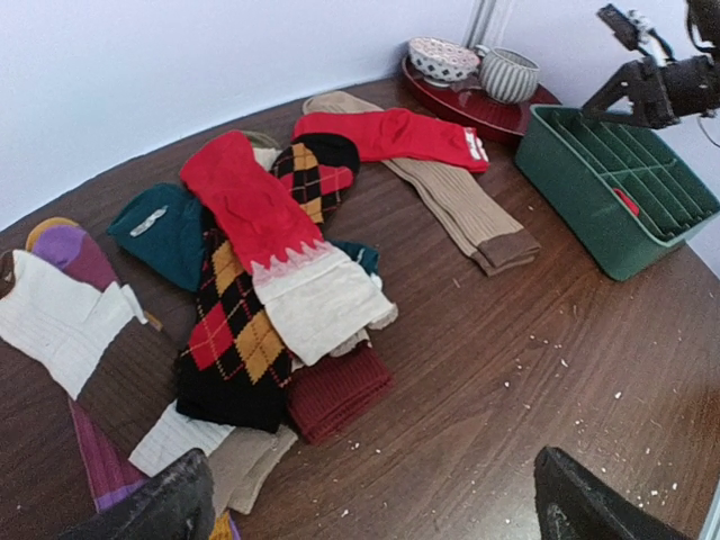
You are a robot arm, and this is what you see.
Operator: Quick one: depth of pixel (488, 474)?
[1] 13.5 inches [2] 6.7 inches [3] 9.5 inches [4] 4.7 inches
Robot: 3
Operator: Quick one: depth of pixel (457, 70)?
[1] 19.8 inches [2] 42.2 inches
Robot: 1
Operator: Quick one: depth of pixel (106, 189)?
[1] 19.7 inches [2] 29.7 inches [3] 13.0 inches
Robot: 3
Operator: Quick one: depth of pixel (329, 57)?
[1] 31.3 inches [2] 18.7 inches
Robot: 2
Operator: Quick one: depth of pixel (564, 303)?
[1] 27.1 inches [2] 6.7 inches [3] 13.5 inches [4] 54.6 inches
Robot: 3
Operator: Quick one: depth of pixel (572, 231)?
[1] 8.8 inches [2] 16.1 inches
Robot: 2
Operator: Tell me the distance from the viewpoint to pixel (164, 329).
[1] 19.8 inches [2] 10.3 inches [3] 38.3 inches [4] 5.3 inches
Robot: 2
Operator: If I drew a straight line from pixel (106, 189) to pixel (564, 303), how long would it be?
[1] 19.3 inches [2] 57.3 inches [3] 39.9 inches [4] 27.8 inches
Robot: 1
